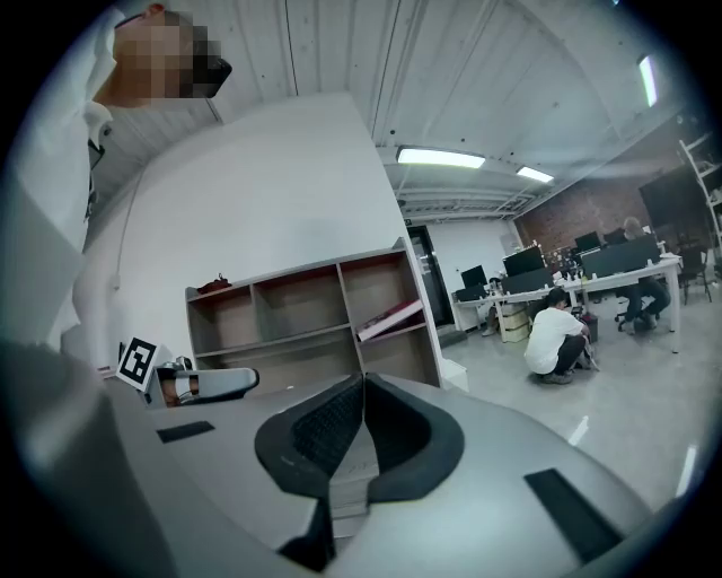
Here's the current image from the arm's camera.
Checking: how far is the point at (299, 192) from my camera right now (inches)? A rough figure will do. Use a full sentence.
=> Along the camera's viewing axis, the point at (299, 192) is 29 inches out.
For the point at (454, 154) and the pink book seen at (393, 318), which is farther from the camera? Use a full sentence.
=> Of the point at (454, 154) and the pink book seen at (393, 318), the more distant from the viewpoint is the point at (454, 154).
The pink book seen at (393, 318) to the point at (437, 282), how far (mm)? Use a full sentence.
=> A string stretched from the pink book seen at (393, 318) to the point at (437, 282) would measure 3401 millimetres.
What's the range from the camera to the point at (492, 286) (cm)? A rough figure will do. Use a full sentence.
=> From the lens, the point at (492, 286) is about 248 centimetres away.
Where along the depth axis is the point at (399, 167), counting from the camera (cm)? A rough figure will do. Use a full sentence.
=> In this image, the depth of the point at (399, 167) is roughly 193 centimetres.
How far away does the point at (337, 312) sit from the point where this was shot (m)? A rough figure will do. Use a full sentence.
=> The camera is separated from the point at (337, 312) by 0.67 metres.
